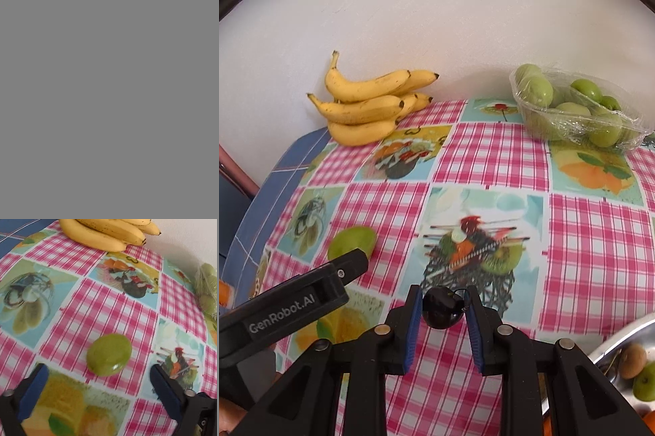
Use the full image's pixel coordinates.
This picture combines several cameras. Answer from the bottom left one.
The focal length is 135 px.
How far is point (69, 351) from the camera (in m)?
0.14
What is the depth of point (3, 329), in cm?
13.4
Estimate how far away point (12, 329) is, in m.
0.14
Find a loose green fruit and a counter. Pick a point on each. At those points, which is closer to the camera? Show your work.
Loose green fruit: pixel (109, 354), depth ≈ 11.8 cm
Counter: pixel (116, 309), depth ≈ 17.7 cm
Depths: 11.8 < 17.7
Closer to the camera: loose green fruit
